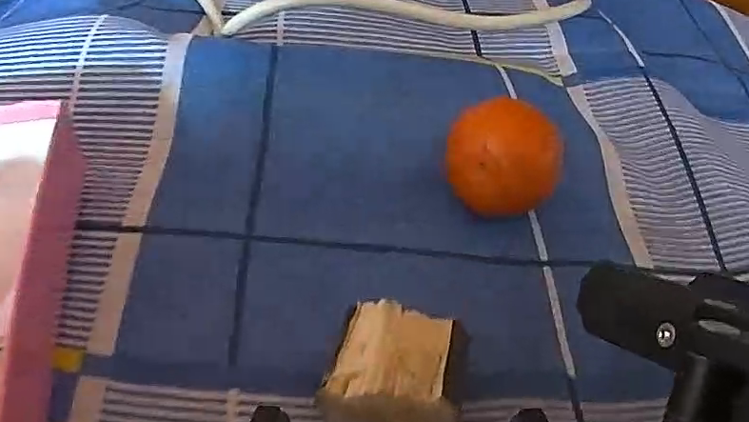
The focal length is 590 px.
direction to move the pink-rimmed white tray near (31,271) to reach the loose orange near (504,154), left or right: right
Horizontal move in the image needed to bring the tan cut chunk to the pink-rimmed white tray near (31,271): left.
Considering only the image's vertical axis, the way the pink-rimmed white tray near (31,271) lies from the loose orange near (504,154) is down.
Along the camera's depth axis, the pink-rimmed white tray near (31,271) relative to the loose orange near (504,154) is closer.
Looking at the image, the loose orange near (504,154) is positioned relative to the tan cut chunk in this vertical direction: up.
